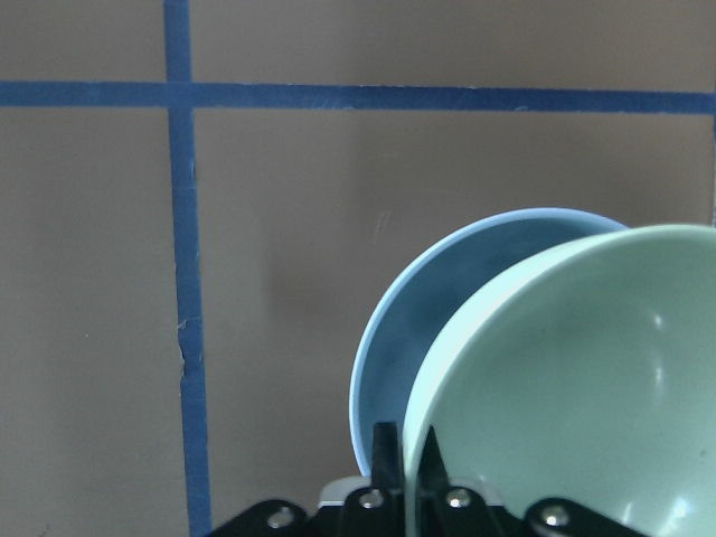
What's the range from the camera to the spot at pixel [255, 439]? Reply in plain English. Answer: Around 23.0 centimeters.
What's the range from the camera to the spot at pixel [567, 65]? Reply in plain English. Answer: Around 22.4 centimeters.
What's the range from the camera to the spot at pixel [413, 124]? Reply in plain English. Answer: Around 22.0 centimeters.
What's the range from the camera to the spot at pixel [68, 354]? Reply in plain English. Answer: Around 21.7 centimeters.
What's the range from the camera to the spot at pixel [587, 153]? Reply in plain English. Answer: Around 23.0 centimeters.
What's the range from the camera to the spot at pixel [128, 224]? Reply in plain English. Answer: Around 21.3 centimeters.
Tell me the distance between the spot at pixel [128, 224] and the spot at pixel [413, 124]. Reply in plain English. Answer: They're about 12.6 centimeters apart.
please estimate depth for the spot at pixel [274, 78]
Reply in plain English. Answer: Close to 21.2 centimeters.
